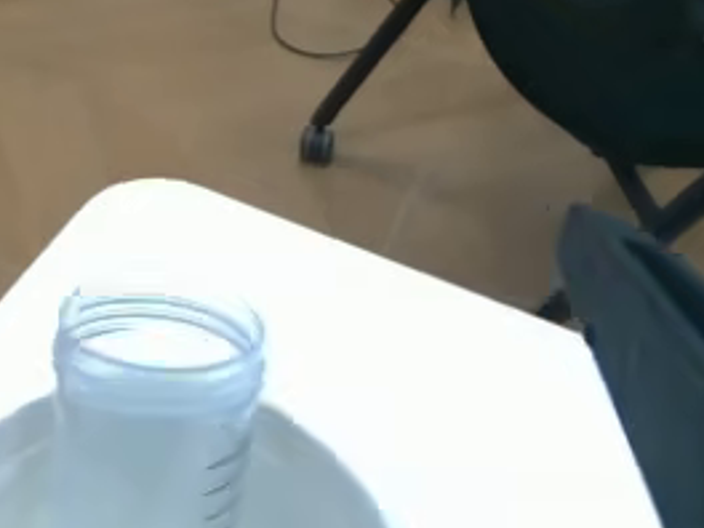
Point <478, 177> is further than point <84, 526> by how much, in inches? Just the number. -> 51.0
Point <641, 524> vs point <657, 230>: is the first one farther from the camera? (yes/no) -> No.
What's the distance to point <385, 481> from the camera position, in inches? Just the number. -> 9.1
